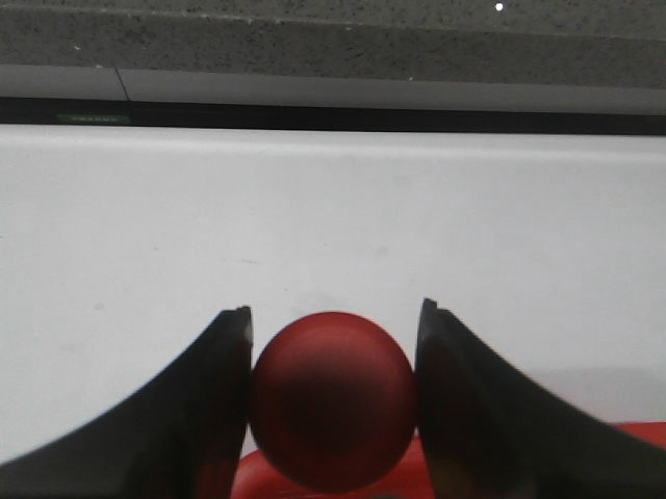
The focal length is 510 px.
<question>How far into the scene is point 59,35, counting from the camera (mm)? Number only.</question>
<answer>253</answer>
<question>I want to know how far point 211,256 is from the camera. Report lengths in mm. Number only.</question>
<answer>301</answer>
<question>How much further from the camera does point 204,146 appear to be than point 309,339 (mm)? Number only.</question>
<answer>217</answer>
<question>Quick one: point 57,138 nearer the lens than point 611,473?</question>
<answer>No.</answer>
<question>Has point 531,227 got more than 600 mm of space between it and the camera?</question>
<answer>No.</answer>
<question>Distance, point 57,138 to point 211,256 (mm)? Number only.</question>
<answer>124</answer>
